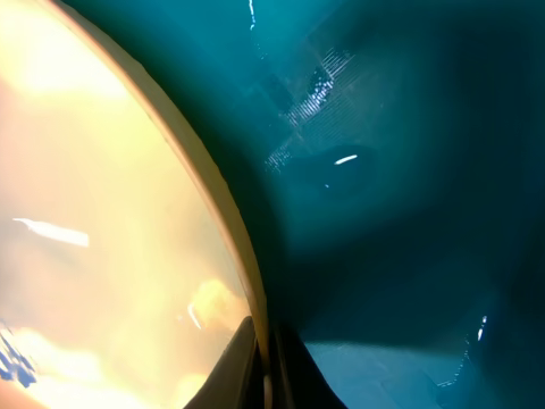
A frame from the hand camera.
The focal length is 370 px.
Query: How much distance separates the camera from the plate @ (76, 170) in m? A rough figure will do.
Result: About 0.10 meters.
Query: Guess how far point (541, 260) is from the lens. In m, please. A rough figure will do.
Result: About 0.07 meters.
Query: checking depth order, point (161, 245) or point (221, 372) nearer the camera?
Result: Point (221, 372).
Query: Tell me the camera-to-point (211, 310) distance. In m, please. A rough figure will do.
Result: About 0.10 meters.
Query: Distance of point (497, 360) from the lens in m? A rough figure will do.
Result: About 0.08 meters.
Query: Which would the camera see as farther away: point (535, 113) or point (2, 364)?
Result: Point (2, 364).
